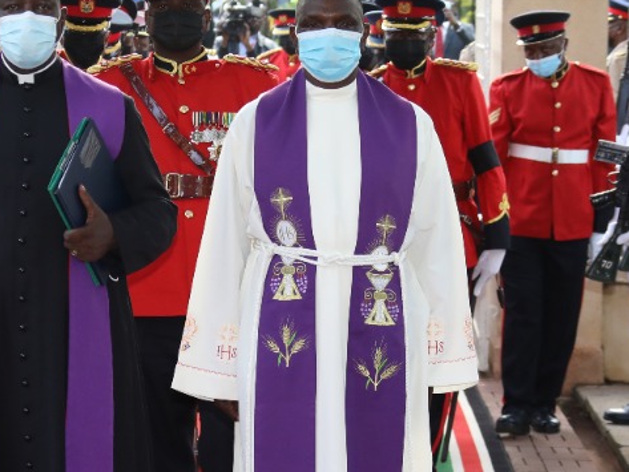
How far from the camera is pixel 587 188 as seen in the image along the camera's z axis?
1104cm

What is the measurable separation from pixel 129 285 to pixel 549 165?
4.12 metres

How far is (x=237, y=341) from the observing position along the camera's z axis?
5.98 m

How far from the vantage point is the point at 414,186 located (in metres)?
5.96

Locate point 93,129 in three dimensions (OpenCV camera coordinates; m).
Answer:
(-0.62, -0.30, 5.95)

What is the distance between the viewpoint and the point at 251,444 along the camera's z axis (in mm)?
5931

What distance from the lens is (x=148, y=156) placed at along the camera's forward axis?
6126 mm

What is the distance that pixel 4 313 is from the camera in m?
5.88

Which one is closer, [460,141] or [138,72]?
[138,72]

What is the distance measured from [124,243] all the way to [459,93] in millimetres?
3900

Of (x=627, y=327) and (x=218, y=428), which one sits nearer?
(x=218, y=428)

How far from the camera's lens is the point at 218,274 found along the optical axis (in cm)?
599

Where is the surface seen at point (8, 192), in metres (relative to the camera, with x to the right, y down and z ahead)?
(-0.86, -0.12, 5.89)

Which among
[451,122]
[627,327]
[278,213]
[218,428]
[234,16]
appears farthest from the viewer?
[234,16]

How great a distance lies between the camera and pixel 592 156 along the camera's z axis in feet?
36.5

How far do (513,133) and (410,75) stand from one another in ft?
5.30

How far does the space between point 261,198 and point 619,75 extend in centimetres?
785

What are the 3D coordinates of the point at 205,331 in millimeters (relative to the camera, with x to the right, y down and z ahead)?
(-309, 271, 5974)

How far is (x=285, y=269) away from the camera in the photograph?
5918 millimetres

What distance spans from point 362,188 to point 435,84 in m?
3.75

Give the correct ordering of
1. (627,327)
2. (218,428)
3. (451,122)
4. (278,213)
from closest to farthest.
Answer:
(278,213)
(218,428)
(451,122)
(627,327)

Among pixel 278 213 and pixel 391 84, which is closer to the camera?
pixel 278 213

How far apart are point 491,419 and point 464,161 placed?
2.51 metres
